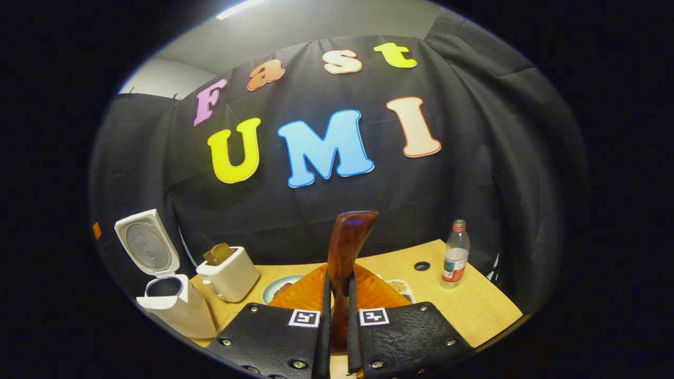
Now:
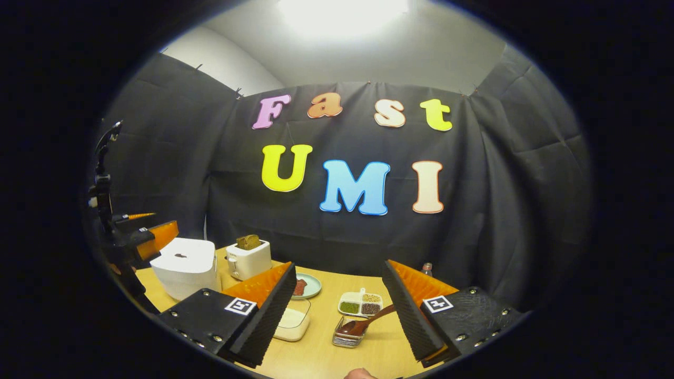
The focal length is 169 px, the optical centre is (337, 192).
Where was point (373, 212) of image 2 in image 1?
[356, 171]
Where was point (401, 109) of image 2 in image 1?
[354, 56]
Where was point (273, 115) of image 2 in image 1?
[211, 103]
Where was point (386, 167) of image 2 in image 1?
[356, 113]
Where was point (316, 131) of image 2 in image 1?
[260, 101]
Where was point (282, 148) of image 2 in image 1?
[227, 132]
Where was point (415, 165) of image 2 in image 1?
[389, 104]
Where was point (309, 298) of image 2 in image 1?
hidden
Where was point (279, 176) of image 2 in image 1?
[232, 164]
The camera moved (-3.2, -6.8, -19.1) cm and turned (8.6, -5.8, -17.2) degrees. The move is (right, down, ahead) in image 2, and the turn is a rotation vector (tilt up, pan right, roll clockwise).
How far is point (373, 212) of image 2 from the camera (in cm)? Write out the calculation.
In image 1: (356, 171)
Lens distortion: small
With the camera's turn undone = (356, 171) rotated by (-8.6, 5.8, 17.2) degrees = (375, 205)
Parallax in y = 205 - 212 = -7 px, too small to triangulate
Depth: about 82.1 cm
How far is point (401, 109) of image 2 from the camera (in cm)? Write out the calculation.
In image 1: (354, 56)
Lens distortion: too large to triangulate
Depth: about 85.1 cm
